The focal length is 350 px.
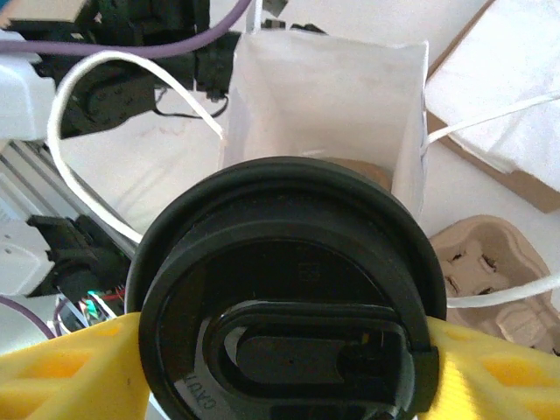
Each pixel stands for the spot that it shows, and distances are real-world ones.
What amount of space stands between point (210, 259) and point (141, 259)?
0.03 metres

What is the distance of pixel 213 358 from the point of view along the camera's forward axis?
80 mm

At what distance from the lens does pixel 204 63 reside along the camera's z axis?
11.48 inches

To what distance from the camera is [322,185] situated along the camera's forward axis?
0.08m

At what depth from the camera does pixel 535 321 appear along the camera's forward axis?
308 millimetres

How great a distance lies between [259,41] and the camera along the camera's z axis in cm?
22.3

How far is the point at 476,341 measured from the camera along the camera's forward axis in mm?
75

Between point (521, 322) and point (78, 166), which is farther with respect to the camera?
point (78, 166)

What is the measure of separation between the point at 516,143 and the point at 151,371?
0.42m

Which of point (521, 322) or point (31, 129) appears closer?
point (31, 129)

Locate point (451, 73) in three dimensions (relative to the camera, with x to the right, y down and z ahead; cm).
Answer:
(20.6, -16.2, 40.5)

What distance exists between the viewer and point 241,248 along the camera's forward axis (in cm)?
7.6

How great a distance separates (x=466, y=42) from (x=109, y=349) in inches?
18.97

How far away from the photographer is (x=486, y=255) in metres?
0.36

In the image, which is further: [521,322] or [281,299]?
[521,322]

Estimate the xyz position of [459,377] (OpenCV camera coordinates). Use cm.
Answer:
(3.5, 3.3, 6.6)

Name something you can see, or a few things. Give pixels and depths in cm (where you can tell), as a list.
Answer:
- takeout coffee (289,297): 7.9 cm
- white paper bag (324,97)

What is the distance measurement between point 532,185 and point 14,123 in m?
0.47
